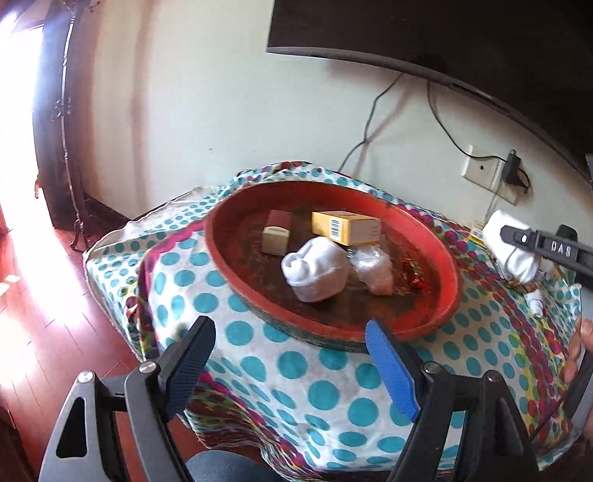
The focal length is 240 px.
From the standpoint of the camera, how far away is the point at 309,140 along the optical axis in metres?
0.58

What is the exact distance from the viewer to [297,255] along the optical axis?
0.745ft

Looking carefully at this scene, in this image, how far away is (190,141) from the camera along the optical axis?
0.74m

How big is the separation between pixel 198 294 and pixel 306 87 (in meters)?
0.56

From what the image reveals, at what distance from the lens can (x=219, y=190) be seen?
2.529ft

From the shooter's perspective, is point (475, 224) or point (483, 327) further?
point (475, 224)

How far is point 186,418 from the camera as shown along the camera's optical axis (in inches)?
15.62

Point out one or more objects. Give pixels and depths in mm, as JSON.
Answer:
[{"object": "tray", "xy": [444, 265], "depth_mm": 278}, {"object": "wrapper", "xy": [373, 267], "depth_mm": 240}, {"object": "box", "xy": [348, 228], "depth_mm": 258}, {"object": "rolled sock", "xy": [317, 270], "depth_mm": 208}]

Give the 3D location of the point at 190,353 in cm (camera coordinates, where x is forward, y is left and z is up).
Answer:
(7.7, 4.0, -4.2)

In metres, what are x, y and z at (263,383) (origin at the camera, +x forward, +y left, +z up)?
(0.162, 0.025, -0.112)

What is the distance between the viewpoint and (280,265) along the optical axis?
267 mm

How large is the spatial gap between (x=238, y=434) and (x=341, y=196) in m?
0.53

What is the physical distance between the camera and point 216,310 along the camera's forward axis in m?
0.20

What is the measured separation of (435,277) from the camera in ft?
0.94

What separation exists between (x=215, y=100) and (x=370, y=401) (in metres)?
0.82

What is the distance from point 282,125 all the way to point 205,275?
50.8cm

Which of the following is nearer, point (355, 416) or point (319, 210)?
point (355, 416)

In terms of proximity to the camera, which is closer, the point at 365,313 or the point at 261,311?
the point at 261,311
